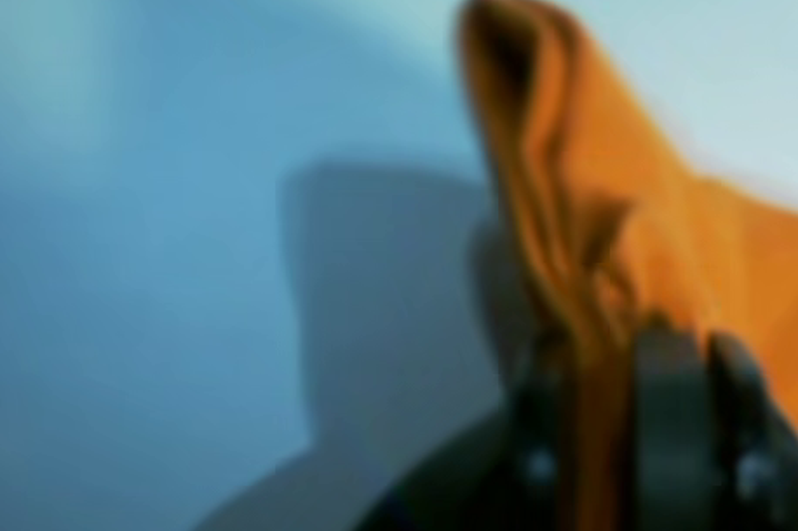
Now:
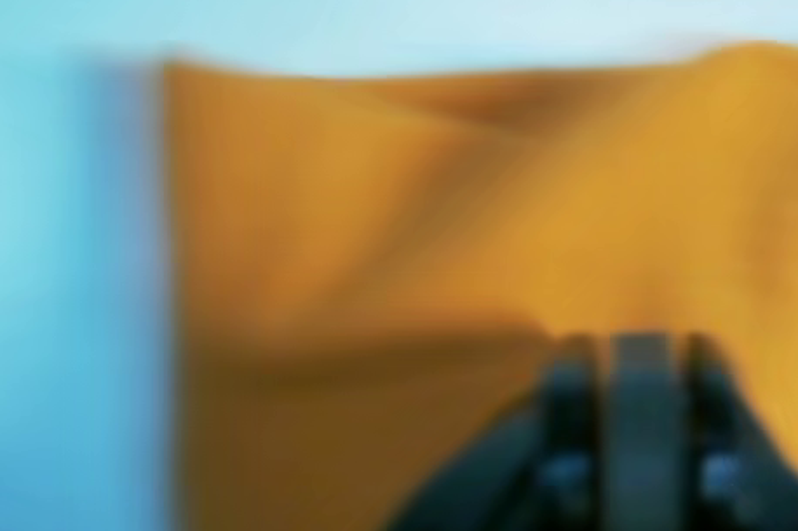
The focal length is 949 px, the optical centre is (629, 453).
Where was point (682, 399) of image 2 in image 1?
on the gripper
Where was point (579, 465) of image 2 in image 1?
on the gripper
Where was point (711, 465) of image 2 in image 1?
on the gripper
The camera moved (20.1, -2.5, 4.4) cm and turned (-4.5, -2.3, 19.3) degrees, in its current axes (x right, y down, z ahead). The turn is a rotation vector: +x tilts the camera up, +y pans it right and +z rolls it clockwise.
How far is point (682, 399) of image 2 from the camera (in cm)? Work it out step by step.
Same point in image 1: it moves with the camera, so can't triangulate
Depth ≈ 10.5 cm
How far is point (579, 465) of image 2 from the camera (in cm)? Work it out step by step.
Same point in image 1: it moves with the camera, so can't triangulate
Depth ≈ 9.9 cm
